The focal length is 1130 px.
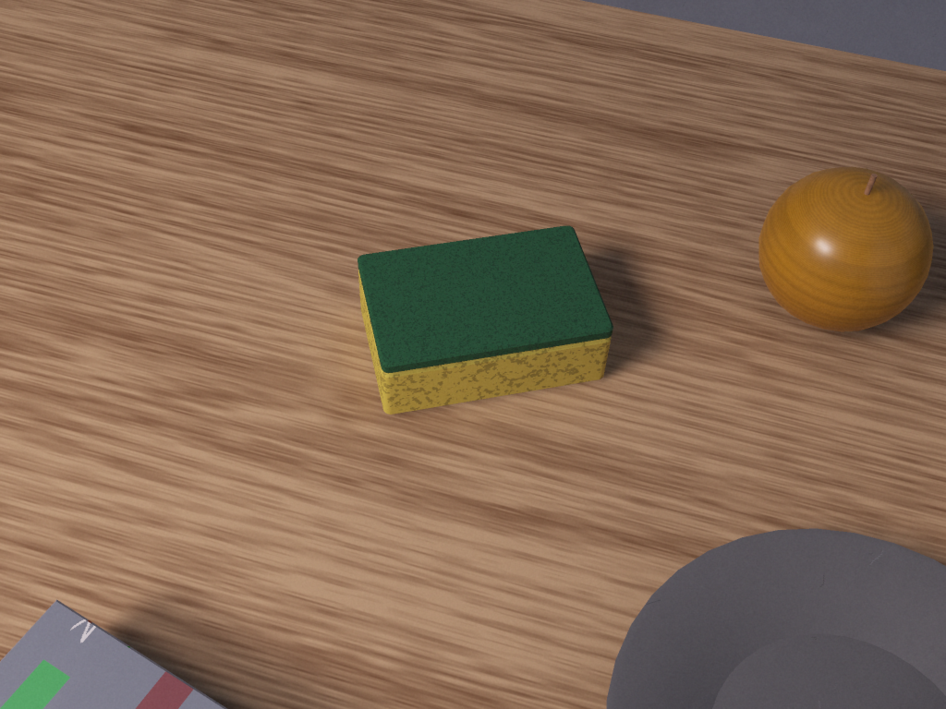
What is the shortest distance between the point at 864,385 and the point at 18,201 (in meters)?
0.41

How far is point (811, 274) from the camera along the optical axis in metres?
0.48

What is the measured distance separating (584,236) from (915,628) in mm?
238

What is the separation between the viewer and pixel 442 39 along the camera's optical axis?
0.66 meters

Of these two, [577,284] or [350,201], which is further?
[350,201]

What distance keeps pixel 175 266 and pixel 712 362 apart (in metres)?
0.26

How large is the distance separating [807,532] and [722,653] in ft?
0.20

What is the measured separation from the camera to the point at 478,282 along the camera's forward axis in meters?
0.49

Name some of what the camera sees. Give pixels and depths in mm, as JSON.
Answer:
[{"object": "sponge", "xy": [482, 318], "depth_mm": 475}]

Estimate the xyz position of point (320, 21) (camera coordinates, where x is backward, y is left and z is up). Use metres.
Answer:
(-0.663, 0.090, 0.196)

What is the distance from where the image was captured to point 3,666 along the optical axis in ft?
1.23

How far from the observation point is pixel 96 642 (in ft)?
1.25

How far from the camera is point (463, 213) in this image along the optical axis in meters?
0.57

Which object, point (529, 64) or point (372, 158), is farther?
point (529, 64)

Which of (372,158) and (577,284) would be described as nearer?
(577,284)

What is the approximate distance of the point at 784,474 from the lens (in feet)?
1.56

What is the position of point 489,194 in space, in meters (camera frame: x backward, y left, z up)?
(-0.575, -0.008, 0.082)

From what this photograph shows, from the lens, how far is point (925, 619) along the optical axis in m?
0.42
